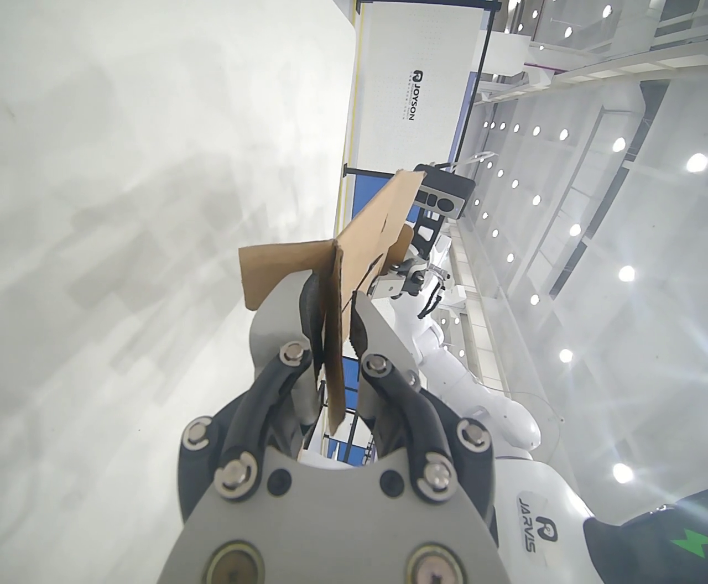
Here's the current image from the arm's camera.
(1) how much deeper in the frame is the surface at (x=516, y=199) than the surface at (x=576, y=281)
[cm] No need to be exact. Spell it out.
Solution: One hundred seventy-two centimetres
(2) How far off is the brushed grey metal base plate at (x=331, y=531) from whoever took this picture, in cm? No need to be exact. Spell it out.
Solution: Five centimetres
(3) which one is more distant the surface at (x=256, y=400) or the surface at (x=500, y=496)
Solution: The surface at (x=500, y=496)
